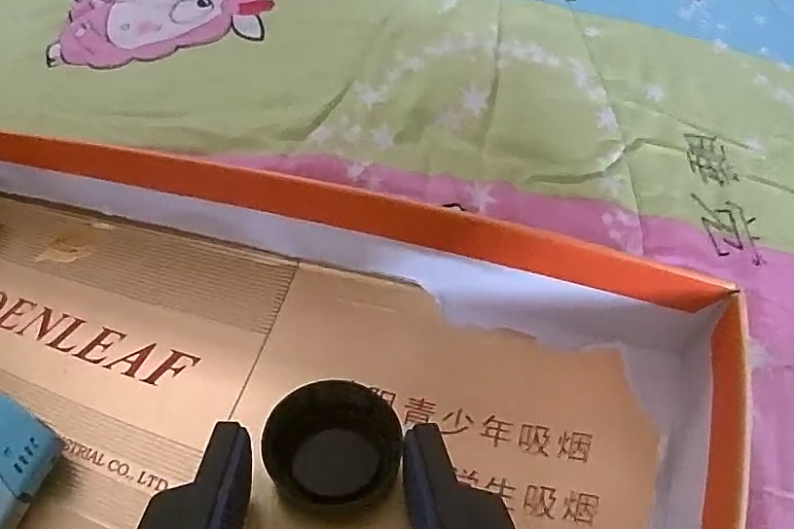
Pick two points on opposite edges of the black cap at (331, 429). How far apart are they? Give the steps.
Real span ≈ 3.0 cm
Opposite edges: (331, 380), (331, 515)
Span in pixels = 515 - 380 = 135 px
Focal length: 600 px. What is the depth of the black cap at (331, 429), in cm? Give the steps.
Distance from the camera = focal length * real span / span in pixels = 600 * 3.0 / 135 = 13.3 cm
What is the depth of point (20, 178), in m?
0.18
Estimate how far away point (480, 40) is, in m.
0.23
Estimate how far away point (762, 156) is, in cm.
18.8
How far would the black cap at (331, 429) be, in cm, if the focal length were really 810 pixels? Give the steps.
Distance from the camera = focal length * real span / span in pixels = 810 * 3.0 / 135 = 18.0 cm
